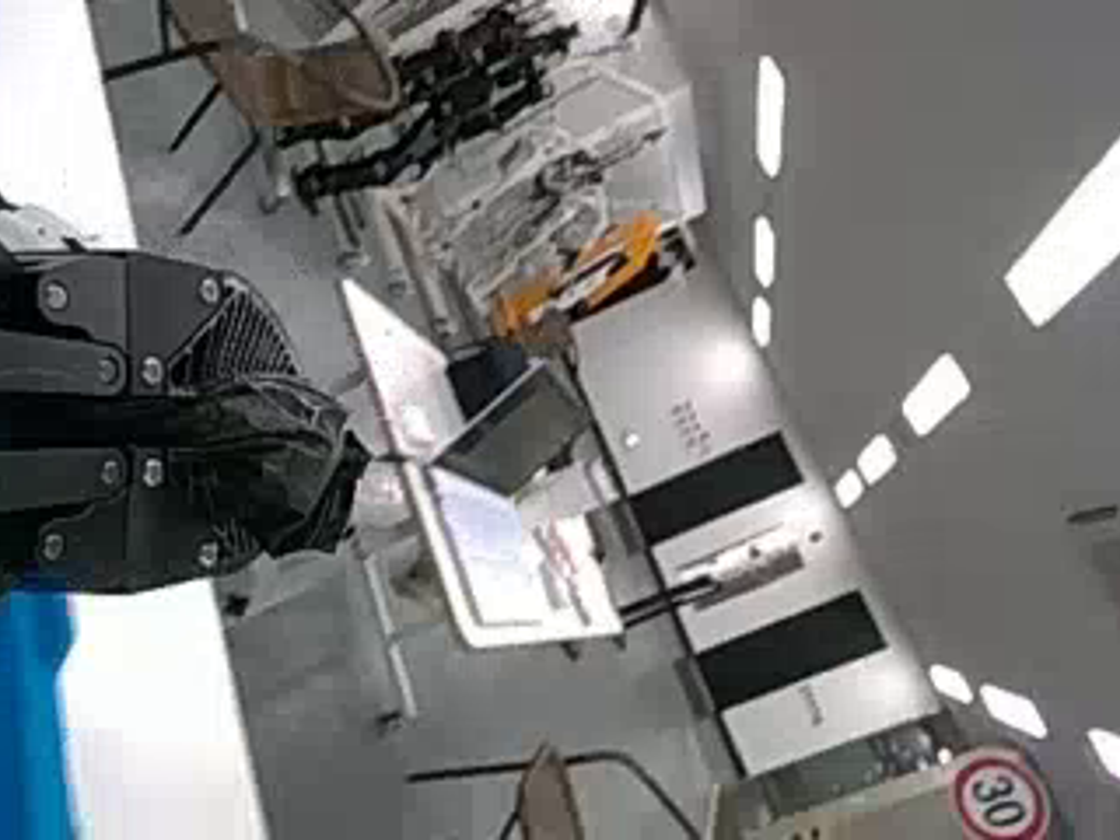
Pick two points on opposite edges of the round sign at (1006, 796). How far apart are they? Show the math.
True size ≈ 45.2 cm
Endpoints: (953, 796), (1044, 796)
Apparent size = 1044 - 953 = 91 px
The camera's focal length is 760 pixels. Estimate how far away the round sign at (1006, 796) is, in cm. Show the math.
Depth = focal length × true size / apparent size = 760 × 45.2 / 91 = 377.5 cm
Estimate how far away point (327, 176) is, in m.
3.31
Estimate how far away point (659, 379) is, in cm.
871.0
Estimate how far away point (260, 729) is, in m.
1.63
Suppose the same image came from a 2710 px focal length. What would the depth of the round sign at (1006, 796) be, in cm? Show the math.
Depth = focal length × true size / apparent size = 2710 × 45.2 / 91 = 1346.1 cm
